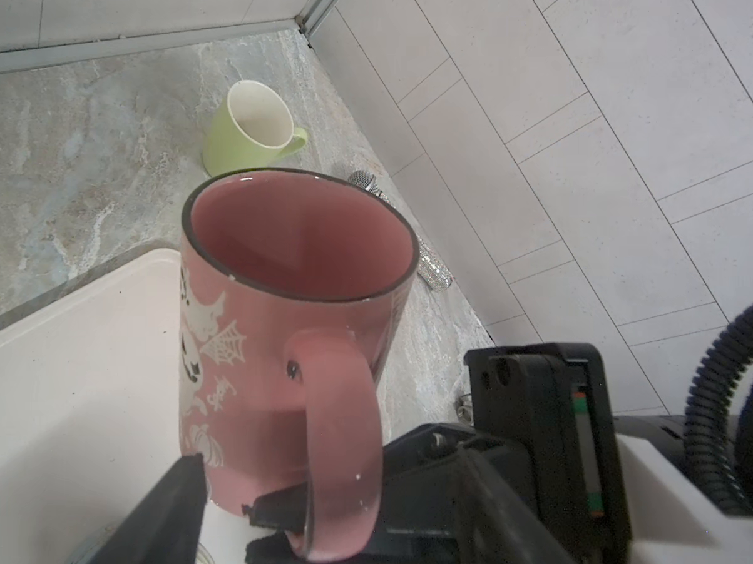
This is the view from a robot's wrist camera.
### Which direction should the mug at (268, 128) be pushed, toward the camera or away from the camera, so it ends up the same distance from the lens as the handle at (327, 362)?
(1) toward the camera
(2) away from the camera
(1)

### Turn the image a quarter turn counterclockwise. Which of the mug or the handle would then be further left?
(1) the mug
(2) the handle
(1)

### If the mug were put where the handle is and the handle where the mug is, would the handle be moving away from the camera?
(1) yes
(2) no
(1)

